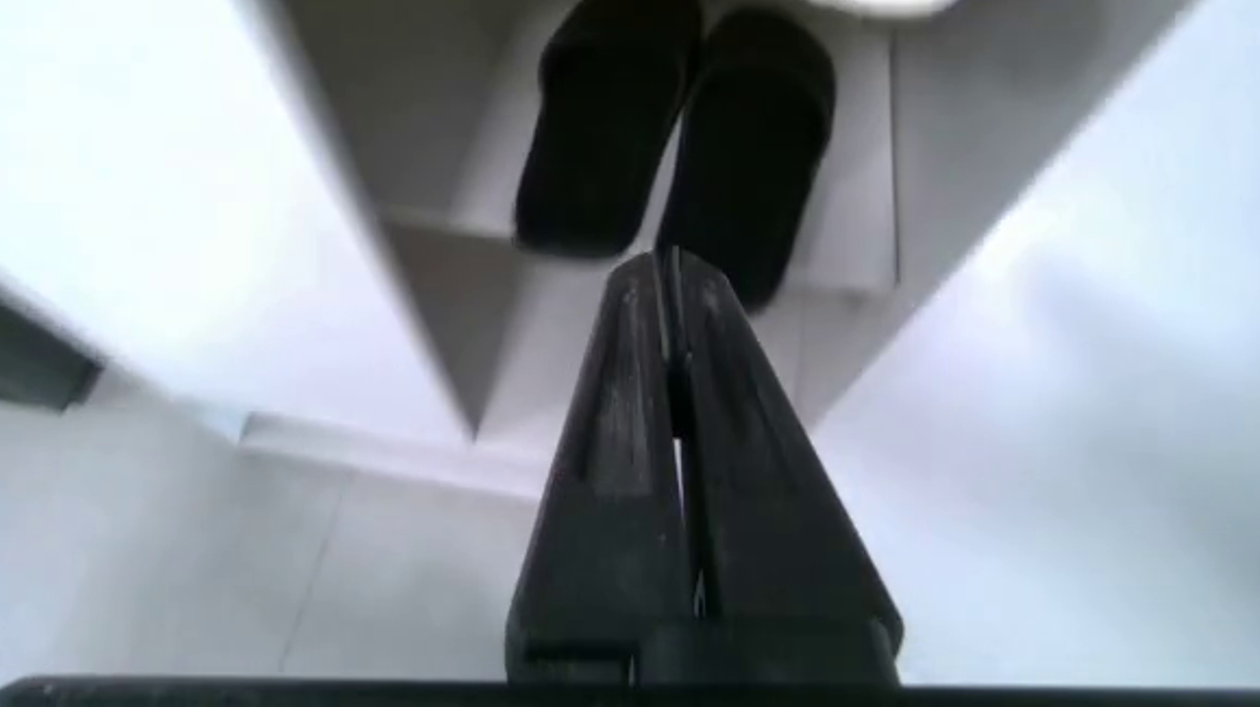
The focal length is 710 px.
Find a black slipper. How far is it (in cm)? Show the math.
Pixel: (621, 51)
Edges: (543, 96), (671, 130)
Span in the image = sqrt((671 - 543)^2 + (130 - 96)^2) = 132 px
True span ≈ 7.9 cm
Distance from the camera = focal length * true span / span in the image = 710 * 7.9 / 132 = 42.5 cm
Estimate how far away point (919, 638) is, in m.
0.708
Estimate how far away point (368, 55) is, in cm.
46.0
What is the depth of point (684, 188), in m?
0.393
